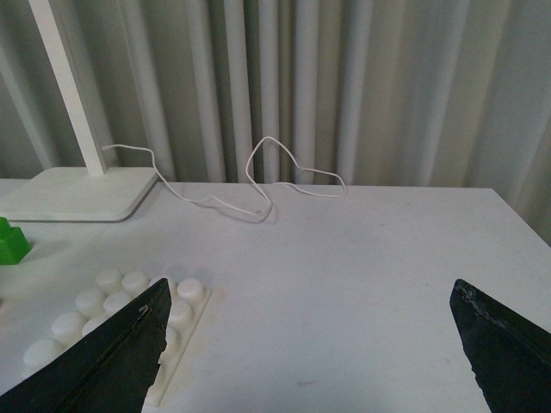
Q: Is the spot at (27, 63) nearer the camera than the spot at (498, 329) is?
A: no
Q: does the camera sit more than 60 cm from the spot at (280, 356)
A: no
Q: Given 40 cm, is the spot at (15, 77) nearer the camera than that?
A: no
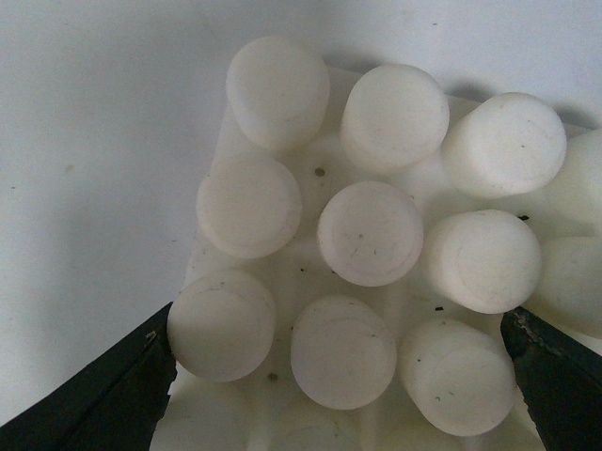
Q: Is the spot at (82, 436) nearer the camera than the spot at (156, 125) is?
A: yes
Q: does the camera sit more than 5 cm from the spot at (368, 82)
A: yes
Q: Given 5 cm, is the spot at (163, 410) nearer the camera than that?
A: no
